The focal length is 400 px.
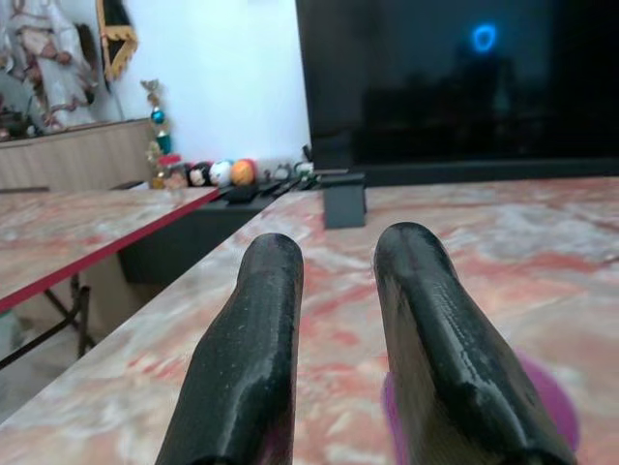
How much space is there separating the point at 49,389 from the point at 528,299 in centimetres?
43.4

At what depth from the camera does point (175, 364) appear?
13.52 inches

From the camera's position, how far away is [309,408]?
0.905 feet

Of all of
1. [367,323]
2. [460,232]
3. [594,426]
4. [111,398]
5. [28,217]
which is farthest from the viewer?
[28,217]

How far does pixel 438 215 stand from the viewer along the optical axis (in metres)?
0.612

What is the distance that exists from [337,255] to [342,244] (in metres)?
0.035

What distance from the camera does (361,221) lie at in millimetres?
607

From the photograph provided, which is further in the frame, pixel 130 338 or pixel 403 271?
pixel 130 338

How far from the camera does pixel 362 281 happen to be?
443 millimetres

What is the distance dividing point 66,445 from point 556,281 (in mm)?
442

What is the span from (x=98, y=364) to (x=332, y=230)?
36.1cm

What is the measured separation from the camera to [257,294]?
0.245 feet

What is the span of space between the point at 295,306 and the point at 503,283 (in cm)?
38.0

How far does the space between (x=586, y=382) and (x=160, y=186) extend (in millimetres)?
1743

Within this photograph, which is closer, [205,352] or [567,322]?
[205,352]

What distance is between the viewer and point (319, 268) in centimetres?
48.7

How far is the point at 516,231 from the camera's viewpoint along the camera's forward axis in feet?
1.707

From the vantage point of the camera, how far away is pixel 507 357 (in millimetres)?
61

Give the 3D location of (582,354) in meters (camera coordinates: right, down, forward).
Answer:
(0.201, 0.090, 0.291)

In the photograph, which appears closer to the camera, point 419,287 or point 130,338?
point 419,287

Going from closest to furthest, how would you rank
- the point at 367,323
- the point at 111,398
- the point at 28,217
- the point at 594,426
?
1. the point at 594,426
2. the point at 111,398
3. the point at 367,323
4. the point at 28,217

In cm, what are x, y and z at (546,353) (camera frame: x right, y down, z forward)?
(17.8, 9.1, 29.7)

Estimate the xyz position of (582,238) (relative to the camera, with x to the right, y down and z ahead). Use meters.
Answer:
(0.327, 0.006, 0.474)
